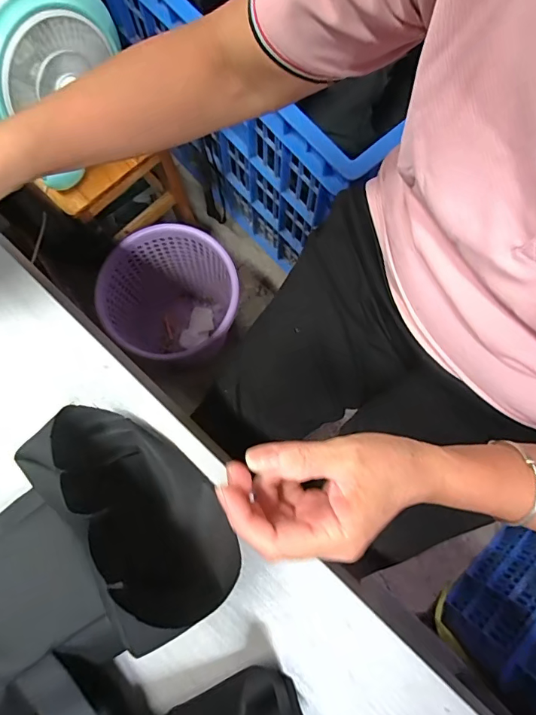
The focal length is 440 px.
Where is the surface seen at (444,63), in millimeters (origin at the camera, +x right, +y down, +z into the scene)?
(92, -153, 230)

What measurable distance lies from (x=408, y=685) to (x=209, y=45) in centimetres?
49.1

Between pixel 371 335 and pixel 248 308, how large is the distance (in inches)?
27.98

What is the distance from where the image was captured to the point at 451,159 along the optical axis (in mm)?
266

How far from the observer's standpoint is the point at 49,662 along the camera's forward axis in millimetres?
273

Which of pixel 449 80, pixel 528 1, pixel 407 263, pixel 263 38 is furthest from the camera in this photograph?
pixel 407 263

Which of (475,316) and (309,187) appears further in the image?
(309,187)

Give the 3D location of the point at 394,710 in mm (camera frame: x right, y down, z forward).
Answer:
(91, 252, 315)

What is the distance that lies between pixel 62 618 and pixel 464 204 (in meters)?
0.364

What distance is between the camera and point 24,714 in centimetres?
28.2

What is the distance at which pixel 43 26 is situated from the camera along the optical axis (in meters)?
0.588

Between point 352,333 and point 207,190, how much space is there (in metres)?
0.686

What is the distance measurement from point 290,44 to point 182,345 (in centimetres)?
83.1

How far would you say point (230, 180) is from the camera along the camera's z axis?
3.093ft

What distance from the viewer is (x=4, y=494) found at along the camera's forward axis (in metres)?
0.346

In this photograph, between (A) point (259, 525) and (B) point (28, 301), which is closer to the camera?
(A) point (259, 525)

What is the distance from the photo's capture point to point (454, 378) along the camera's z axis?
1.375 ft

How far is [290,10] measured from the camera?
10.81 inches

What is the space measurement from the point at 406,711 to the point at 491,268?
318mm

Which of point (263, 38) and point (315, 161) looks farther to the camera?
point (315, 161)

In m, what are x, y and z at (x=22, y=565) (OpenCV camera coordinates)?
(-0.160, 0.136, 0.288)

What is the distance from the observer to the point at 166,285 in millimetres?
1161

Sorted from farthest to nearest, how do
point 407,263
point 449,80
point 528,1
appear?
point 407,263, point 449,80, point 528,1
